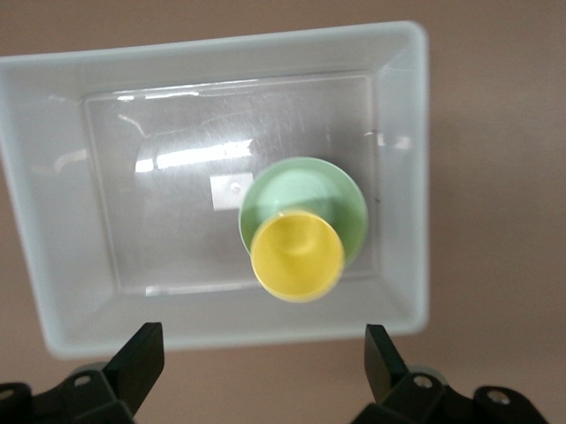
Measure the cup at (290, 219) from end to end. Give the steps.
True size: about 12.6 cm
Edges: (250, 189), (348, 263)
Size in pixels = sqrt((348 - 250)^2 + (263 - 189)^2) = 123 px
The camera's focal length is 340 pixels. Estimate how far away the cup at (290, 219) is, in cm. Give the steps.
Distance from the camera = focal length * true size / size in pixels = 340 * 12.6 / 123 = 34.8 cm
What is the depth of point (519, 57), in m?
0.339
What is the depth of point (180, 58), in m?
0.271
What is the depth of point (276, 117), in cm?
34.9
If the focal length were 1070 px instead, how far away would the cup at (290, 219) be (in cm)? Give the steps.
Distance from the camera = focal length * true size / size in pixels = 1070 * 12.6 / 123 = 109.6 cm
